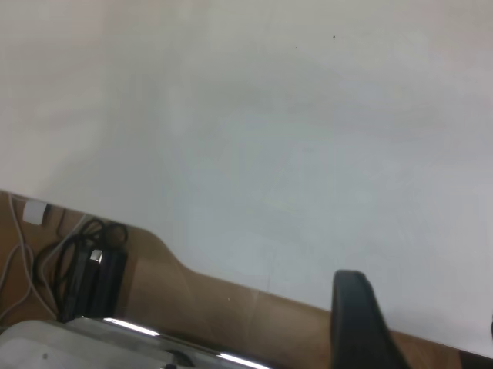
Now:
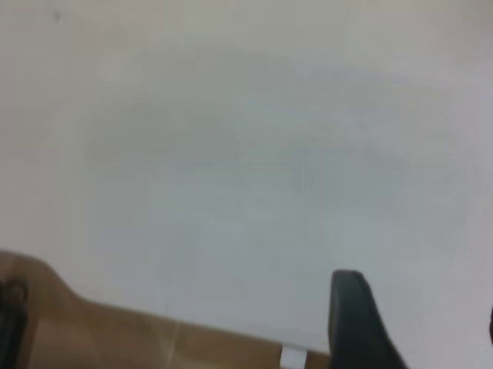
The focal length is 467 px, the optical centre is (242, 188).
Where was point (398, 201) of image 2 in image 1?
out of view
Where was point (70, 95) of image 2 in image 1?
[171, 74]
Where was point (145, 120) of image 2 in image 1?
[243, 99]
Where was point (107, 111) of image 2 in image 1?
[206, 91]
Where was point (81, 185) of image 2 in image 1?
[183, 166]
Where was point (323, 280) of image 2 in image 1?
[428, 272]
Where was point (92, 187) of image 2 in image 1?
[194, 168]
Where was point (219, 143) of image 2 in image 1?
[319, 123]
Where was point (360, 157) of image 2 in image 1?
[477, 138]
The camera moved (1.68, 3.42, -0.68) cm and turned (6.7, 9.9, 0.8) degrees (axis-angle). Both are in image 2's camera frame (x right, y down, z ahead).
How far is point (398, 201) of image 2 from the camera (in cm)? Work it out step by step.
In image 1: out of view, so can't triangulate
Estimated depth: about 43.9 cm
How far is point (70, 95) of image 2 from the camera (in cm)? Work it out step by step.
In image 1: (171, 74)
Lens distortion: small
Without the rotation = (171, 74) rotated by (-6.7, -9.9, -0.8) degrees = (87, 129)
Shift in y = 129 - 95 = 34 px
Pixels from centre = 129 - 188 = -59 px
Depth = (focal length * move down - pixels from centre * move ahead) / shift = (467 * 3.42 - (-59) * (-0.68)) / 34 = (1597.14 - 40.12) / 34 = 1557.02 / 34 = 45.8 cm
